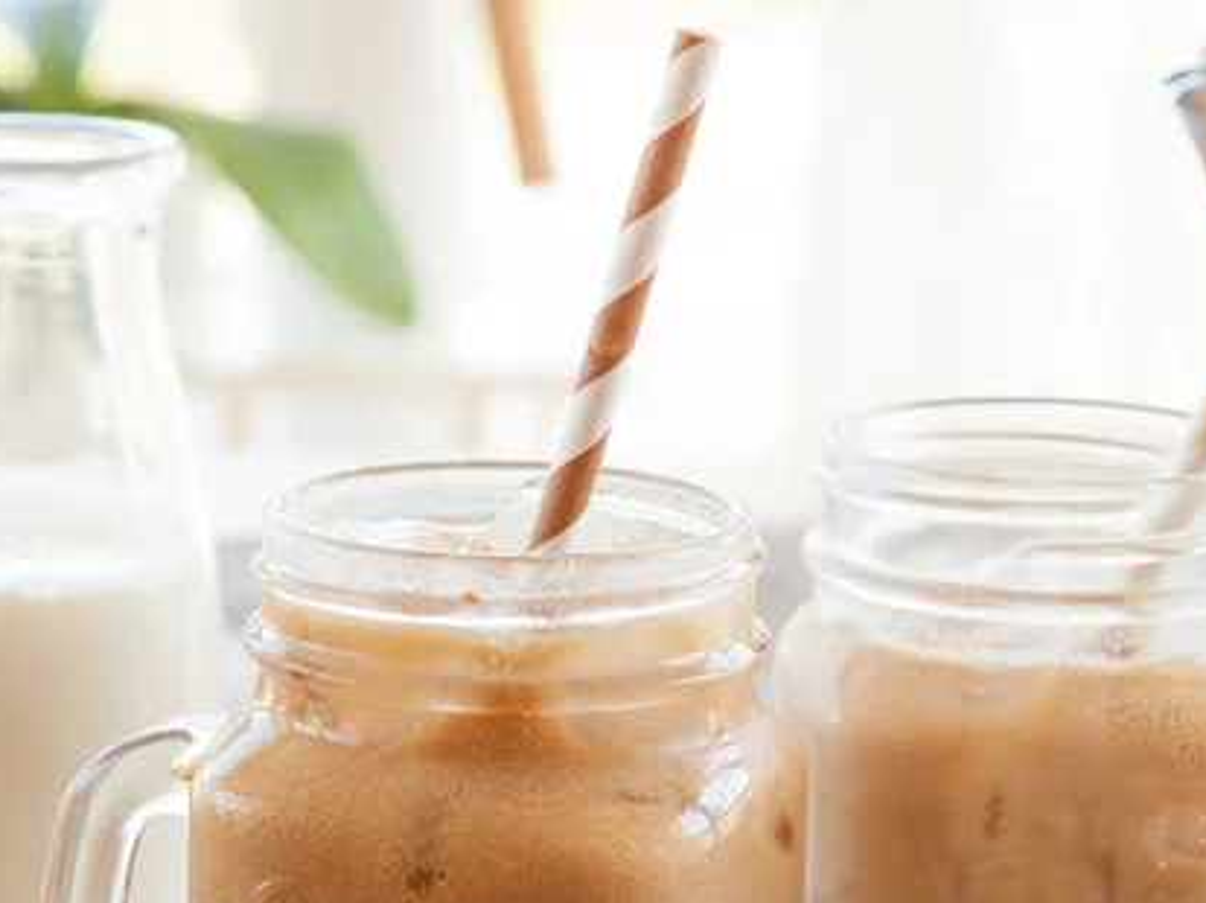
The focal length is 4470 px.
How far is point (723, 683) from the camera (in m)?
0.57
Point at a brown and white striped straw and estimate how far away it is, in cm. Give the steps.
Pixel: (627, 292)
Edges: (552, 543), (703, 36)
Apparent size = sqrt((703 - 552)^2 + (543 - 36)^2) = 529 px
Physical size: about 6.5 cm
Distance from the camera = focal length * physical size / apparent size = 4470 * 6.5 / 529 = 54.9 cm
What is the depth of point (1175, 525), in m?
0.60
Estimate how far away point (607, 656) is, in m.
0.55
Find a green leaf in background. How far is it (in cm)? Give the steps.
Pixel: (307, 202)
Edges: (117, 103), (415, 295)
Apparent size = sqrt((415 - 117)^2 + (295 - 103)^2) = 354 px
Physical size: about 7.6 cm
Distance from the camera = focal length * physical size / apparent size = 4470 * 7.6 / 354 = 96.0 cm
